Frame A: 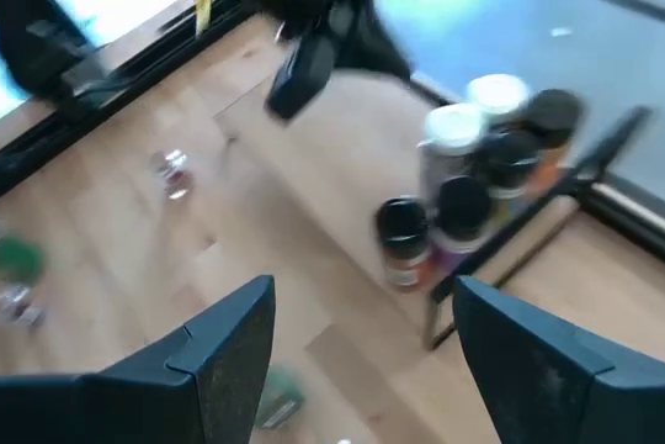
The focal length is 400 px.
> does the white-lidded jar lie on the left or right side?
Right
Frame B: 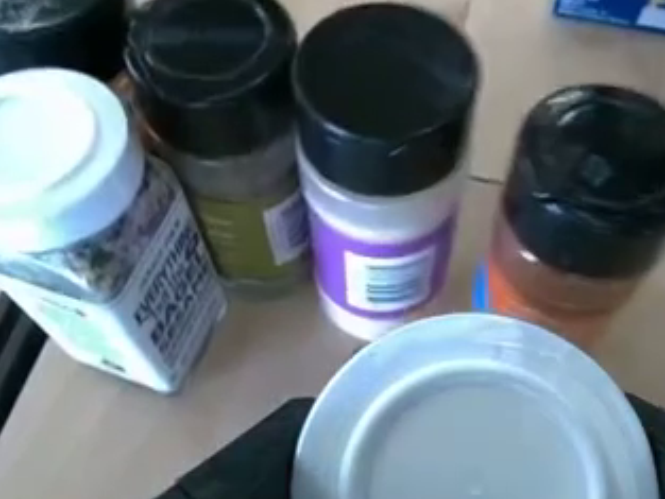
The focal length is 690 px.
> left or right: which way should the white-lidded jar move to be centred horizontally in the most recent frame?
Right
